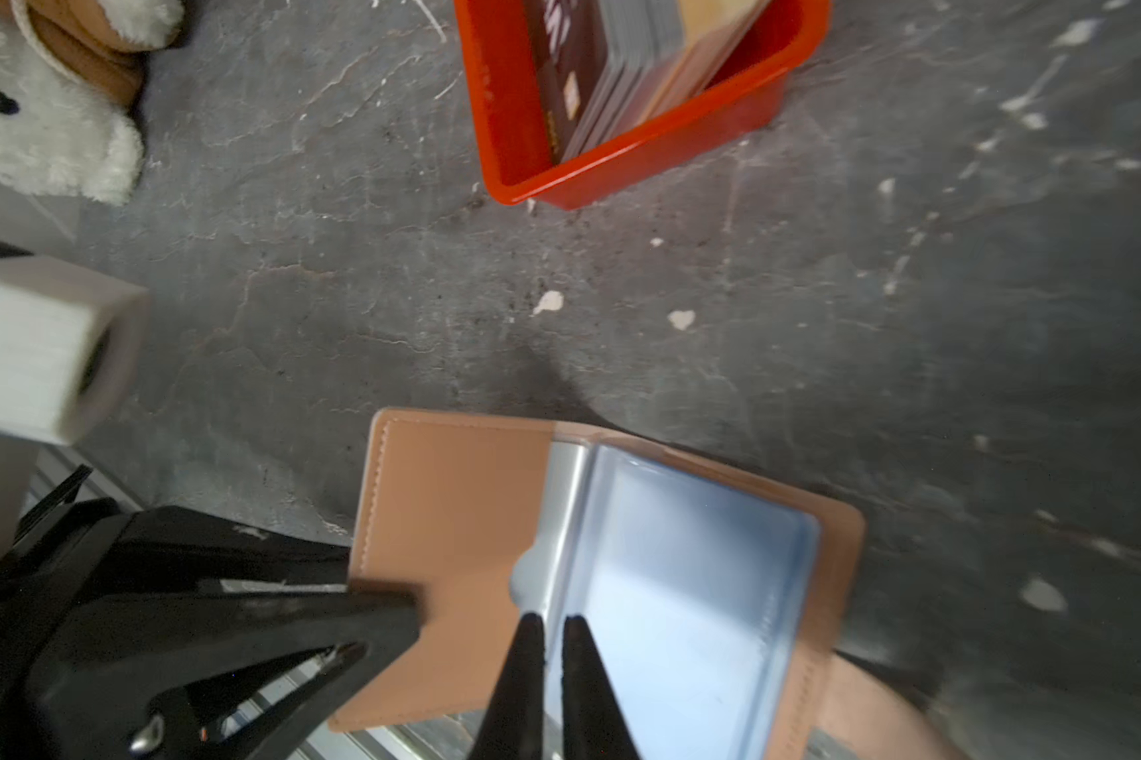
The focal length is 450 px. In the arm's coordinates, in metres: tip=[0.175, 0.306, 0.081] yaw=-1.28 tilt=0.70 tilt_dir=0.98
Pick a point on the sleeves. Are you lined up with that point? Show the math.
Sleeves: at (688, 601)
Going straight down, the gripper lands at: (639, 548)
Error right in the image: about 0.016 m
Error up in the image: about -0.014 m
Image right, in the arm's axes = (cos(yaw), sin(yaw)) = (cos(-1.28), sin(-1.28)) = (0.287, -0.958)
Image up, in the arm's axes = (-sin(yaw), cos(yaw)) = (0.958, 0.287)
Move = error right * image right + error up * image up = 0.016 * (0.287, -0.958) + (-0.014) * (0.958, 0.287) = (-0.009, -0.019) m
Target = tip + move = (0.175, 0.306) + (-0.009, -0.019) = (0.166, 0.287) m
Length of the move = sqrt((-0.009)^2 + (-0.019)^2) = 0.021 m
Lined up (within 0.02 m)? 0.021 >= 0.02, so no
